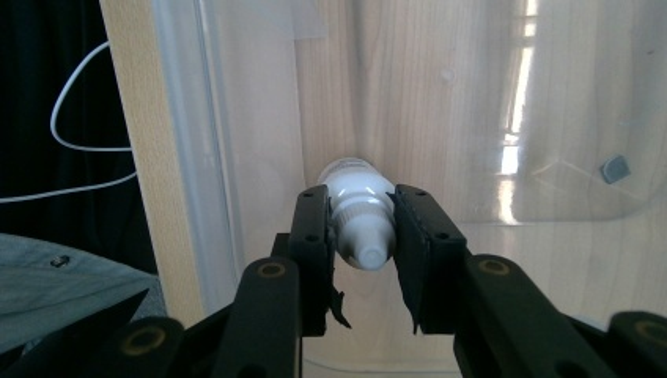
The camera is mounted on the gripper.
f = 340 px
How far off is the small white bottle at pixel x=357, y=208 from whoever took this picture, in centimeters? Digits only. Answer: 9.7
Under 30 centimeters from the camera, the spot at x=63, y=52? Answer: Yes
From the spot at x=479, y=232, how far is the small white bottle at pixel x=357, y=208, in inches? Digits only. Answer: 4.0
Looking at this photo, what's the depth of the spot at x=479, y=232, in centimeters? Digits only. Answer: 17.2
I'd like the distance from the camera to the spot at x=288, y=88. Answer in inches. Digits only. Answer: 6.3
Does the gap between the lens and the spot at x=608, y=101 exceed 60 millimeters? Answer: Yes
